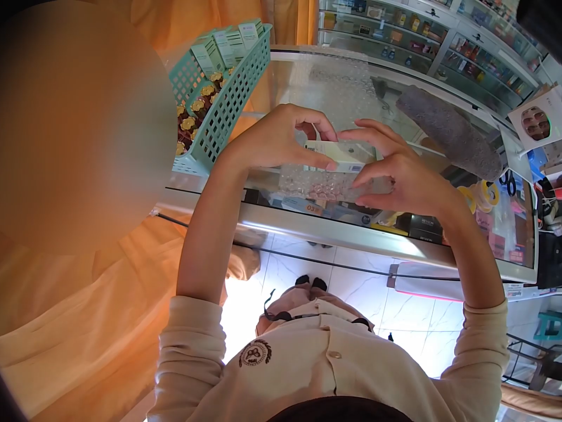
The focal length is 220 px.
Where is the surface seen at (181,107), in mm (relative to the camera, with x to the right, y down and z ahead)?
(-148, -155, 267)

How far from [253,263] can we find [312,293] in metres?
0.381

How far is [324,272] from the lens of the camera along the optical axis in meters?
1.219

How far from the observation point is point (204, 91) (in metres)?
0.273

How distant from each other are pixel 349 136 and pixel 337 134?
0.019 meters

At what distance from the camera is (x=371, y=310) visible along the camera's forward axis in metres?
1.117

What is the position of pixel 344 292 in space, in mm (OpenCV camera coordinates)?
(376, 480, 1172)

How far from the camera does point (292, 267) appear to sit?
1.257m

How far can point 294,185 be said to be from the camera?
28.0 cm

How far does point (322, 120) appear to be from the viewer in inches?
9.59

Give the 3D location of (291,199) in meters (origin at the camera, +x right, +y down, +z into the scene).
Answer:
(0.017, -0.018, 0.334)

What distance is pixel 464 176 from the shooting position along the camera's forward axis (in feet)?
1.868

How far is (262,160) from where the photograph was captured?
0.758 feet

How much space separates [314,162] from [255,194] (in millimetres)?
170

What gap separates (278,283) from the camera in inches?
47.85
